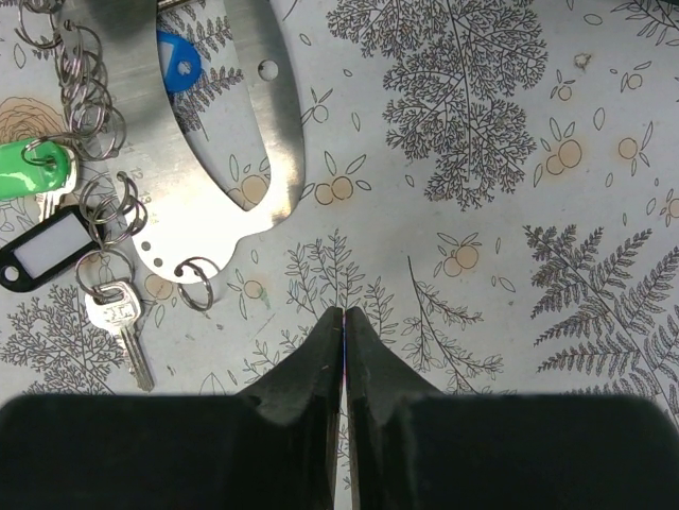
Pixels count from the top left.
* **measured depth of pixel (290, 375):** 8.9cm.
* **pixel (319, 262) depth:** 20.0cm.
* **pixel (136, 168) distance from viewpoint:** 19.5cm.
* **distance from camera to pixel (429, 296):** 20.1cm.
